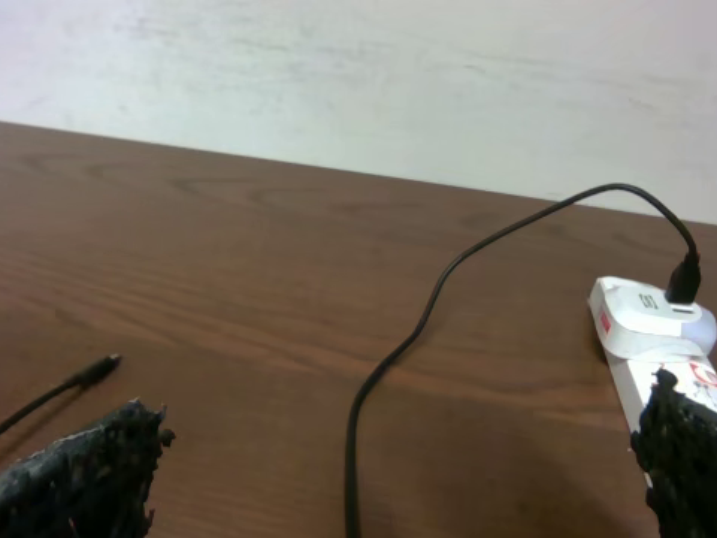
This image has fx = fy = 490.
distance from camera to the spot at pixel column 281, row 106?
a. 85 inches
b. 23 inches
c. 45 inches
b

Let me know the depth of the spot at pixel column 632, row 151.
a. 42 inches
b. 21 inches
b

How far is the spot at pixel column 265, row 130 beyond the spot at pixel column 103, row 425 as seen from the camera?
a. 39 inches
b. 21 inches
b

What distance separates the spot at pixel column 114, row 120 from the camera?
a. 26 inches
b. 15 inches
a

